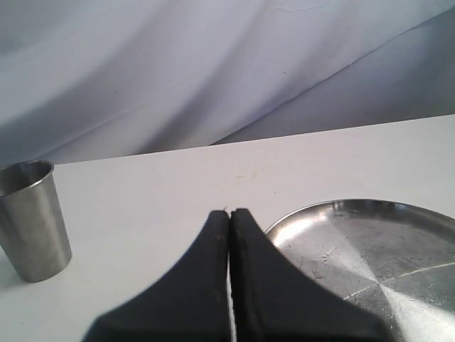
### Quick sanity check: is the steel cup located at (32, 218) closer than 20 centimetres to the end effector tips? Answer yes or no.
no

